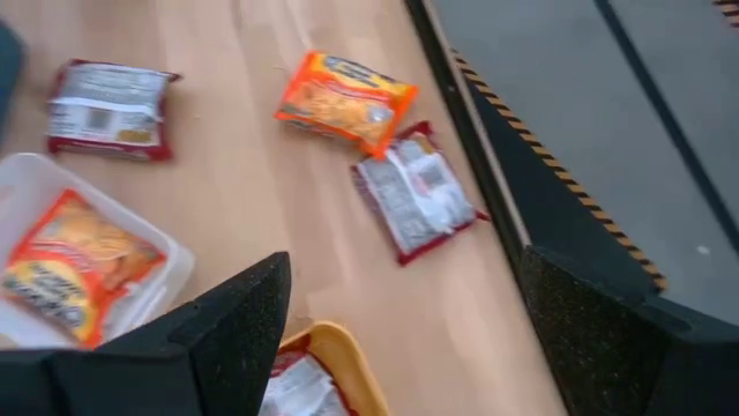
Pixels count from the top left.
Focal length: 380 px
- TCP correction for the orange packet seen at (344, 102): Left: 4cm, then up: 1cm.
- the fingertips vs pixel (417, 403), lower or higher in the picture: Higher.
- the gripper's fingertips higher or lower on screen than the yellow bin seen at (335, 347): Higher.
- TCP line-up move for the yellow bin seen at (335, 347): Left: 4cm, then down: 20cm.
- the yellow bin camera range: 37cm.
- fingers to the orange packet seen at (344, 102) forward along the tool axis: 36cm.
